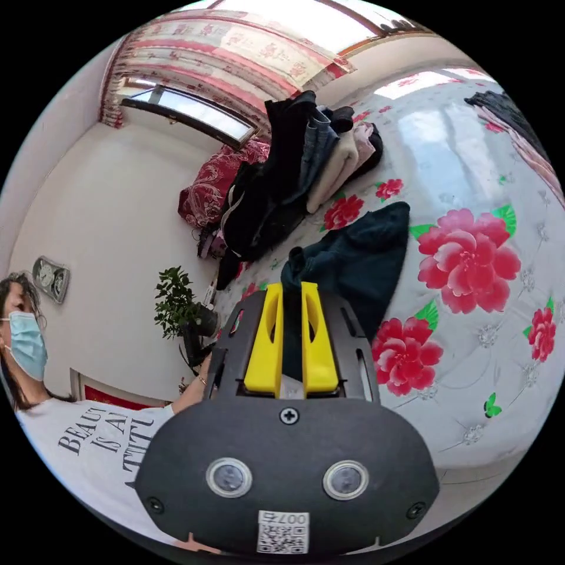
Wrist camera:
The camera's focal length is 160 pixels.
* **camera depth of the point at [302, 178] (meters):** 0.56
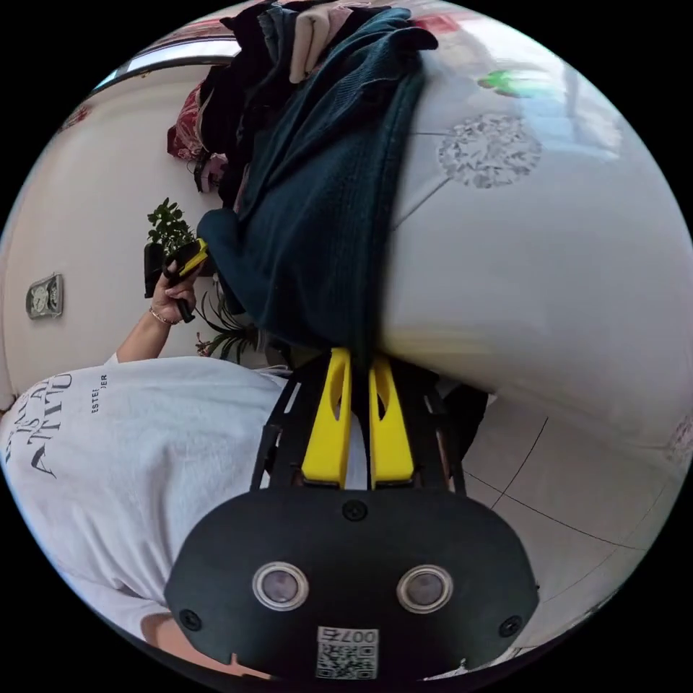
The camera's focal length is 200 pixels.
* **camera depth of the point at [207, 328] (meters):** 1.46
